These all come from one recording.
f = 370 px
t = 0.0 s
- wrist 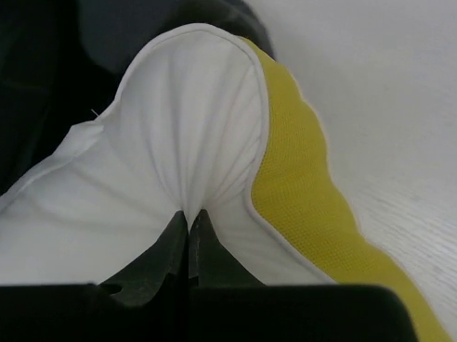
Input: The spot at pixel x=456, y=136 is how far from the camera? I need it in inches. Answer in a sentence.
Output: From the lens, the spot at pixel x=456, y=136 is about 9.0 in away.
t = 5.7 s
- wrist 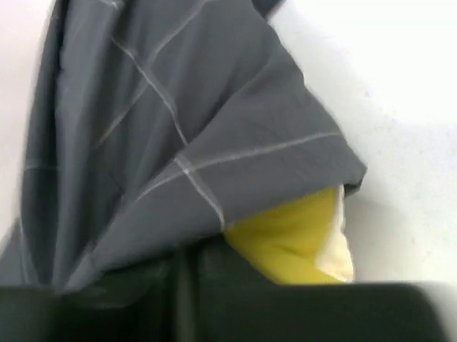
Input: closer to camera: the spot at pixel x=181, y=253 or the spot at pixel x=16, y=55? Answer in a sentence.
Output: Comparing the spot at pixel x=181, y=253 and the spot at pixel x=16, y=55, the smaller distance from the camera belongs to the spot at pixel x=181, y=253.
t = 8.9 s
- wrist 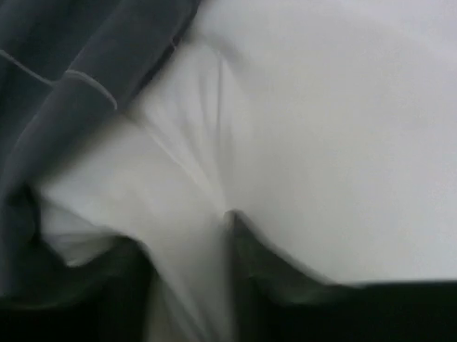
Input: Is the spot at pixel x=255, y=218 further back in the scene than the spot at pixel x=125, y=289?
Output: yes
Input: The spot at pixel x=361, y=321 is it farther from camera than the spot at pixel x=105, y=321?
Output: no
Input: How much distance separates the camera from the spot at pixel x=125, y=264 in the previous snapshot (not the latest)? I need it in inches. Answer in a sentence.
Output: The spot at pixel x=125, y=264 in the previous snapshot (not the latest) appears at a camera distance of 3.4 in.
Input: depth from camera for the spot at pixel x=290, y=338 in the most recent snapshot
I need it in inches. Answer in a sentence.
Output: Judging by eye, the spot at pixel x=290, y=338 in the most recent snapshot is 2.1 in from the camera.
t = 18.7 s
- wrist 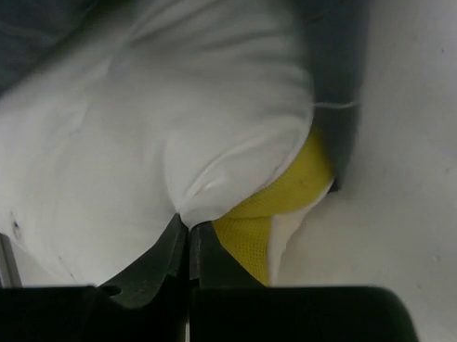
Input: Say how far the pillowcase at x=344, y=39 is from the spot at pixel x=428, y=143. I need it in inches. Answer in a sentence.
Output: A string stretched from the pillowcase at x=344, y=39 to the spot at pixel x=428, y=143 would measure 3.0 in.
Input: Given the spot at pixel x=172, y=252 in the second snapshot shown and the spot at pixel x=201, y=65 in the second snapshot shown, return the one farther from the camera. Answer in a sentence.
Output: Comparing the spot at pixel x=201, y=65 in the second snapshot shown and the spot at pixel x=172, y=252 in the second snapshot shown, the more distant object is the spot at pixel x=201, y=65 in the second snapshot shown.
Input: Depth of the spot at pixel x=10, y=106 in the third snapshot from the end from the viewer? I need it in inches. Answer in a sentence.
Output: Along the camera's viewing axis, the spot at pixel x=10, y=106 in the third snapshot from the end is 26.5 in out.
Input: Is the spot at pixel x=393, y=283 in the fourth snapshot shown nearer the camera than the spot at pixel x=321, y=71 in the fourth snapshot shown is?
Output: yes
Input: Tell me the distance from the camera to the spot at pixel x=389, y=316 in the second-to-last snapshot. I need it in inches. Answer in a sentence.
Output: From where the picture was taken, the spot at pixel x=389, y=316 in the second-to-last snapshot is about 1.3 in away.
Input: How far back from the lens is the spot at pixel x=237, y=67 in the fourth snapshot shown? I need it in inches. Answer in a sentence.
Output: The distance from the camera to the spot at pixel x=237, y=67 in the fourth snapshot shown is 6.7 in.
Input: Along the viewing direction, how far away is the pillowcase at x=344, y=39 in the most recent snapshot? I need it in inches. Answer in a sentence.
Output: From where the picture was taken, the pillowcase at x=344, y=39 in the most recent snapshot is about 8.2 in away.
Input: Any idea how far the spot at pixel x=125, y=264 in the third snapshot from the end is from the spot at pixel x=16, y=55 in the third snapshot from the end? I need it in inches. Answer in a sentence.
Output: The vector from the spot at pixel x=125, y=264 in the third snapshot from the end to the spot at pixel x=16, y=55 in the third snapshot from the end has a length of 28.7 in.
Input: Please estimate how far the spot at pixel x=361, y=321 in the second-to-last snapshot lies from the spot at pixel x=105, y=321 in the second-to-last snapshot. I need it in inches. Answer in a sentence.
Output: Measured point to point, the spot at pixel x=361, y=321 in the second-to-last snapshot and the spot at pixel x=105, y=321 in the second-to-last snapshot are 2.3 in apart.
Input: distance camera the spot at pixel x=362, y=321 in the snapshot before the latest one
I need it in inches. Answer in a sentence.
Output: Along the camera's viewing axis, the spot at pixel x=362, y=321 in the snapshot before the latest one is 1.4 in out.
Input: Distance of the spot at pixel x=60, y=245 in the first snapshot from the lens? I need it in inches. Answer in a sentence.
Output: Measured from the camera, the spot at pixel x=60, y=245 in the first snapshot is 8.7 in away.
